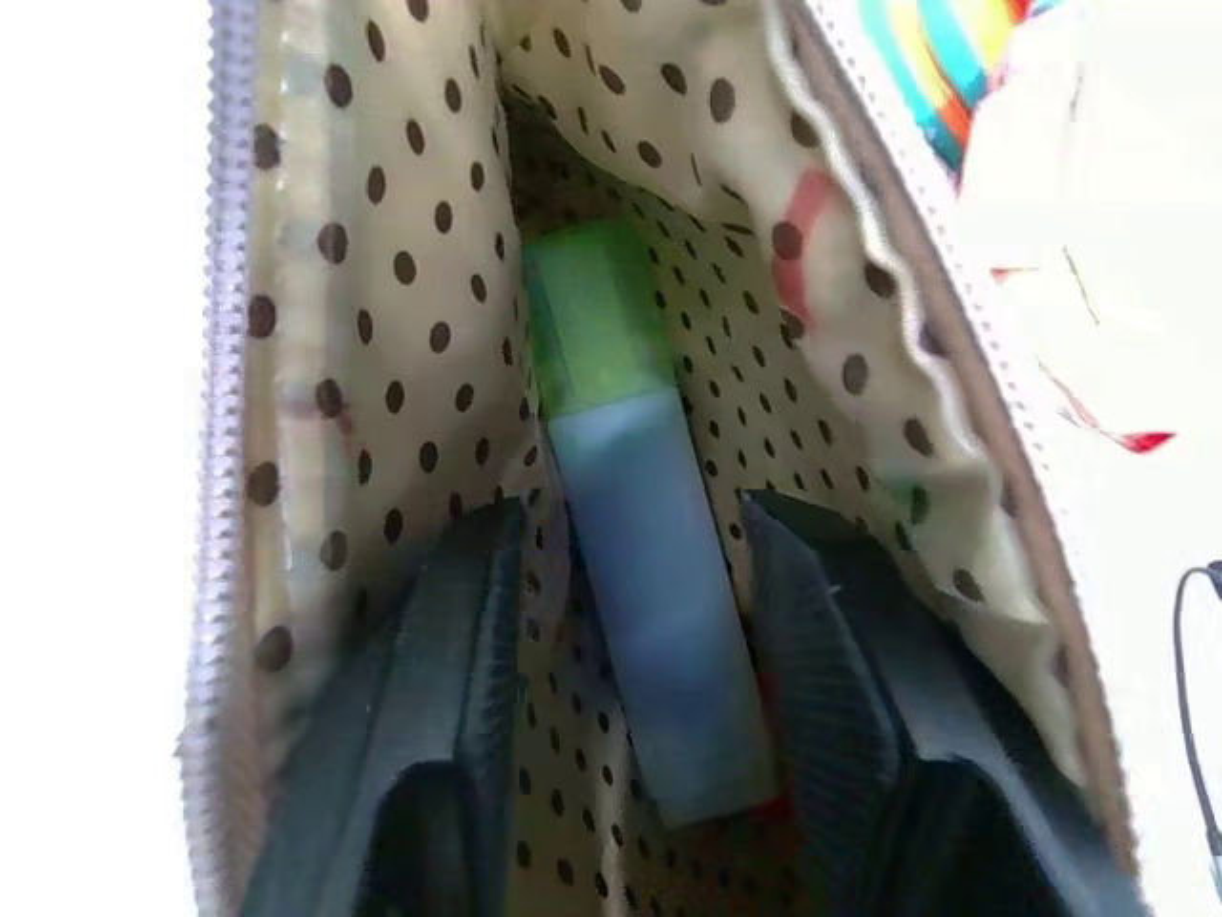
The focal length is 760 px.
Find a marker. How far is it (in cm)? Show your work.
Position in the image: (640, 610)
Edge pixels: (568, 230), (719, 817)
Size in the image = √((719 − 568)² + (817 − 230)²) = 606 px
True size ≈ 9.7 cm
Distance from the camera = focal length × true size / size in the image = 760 × 9.7 / 606 = 12.2 cm
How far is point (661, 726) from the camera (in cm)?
12.2
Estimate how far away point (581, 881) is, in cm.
11.1
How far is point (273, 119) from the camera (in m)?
0.060
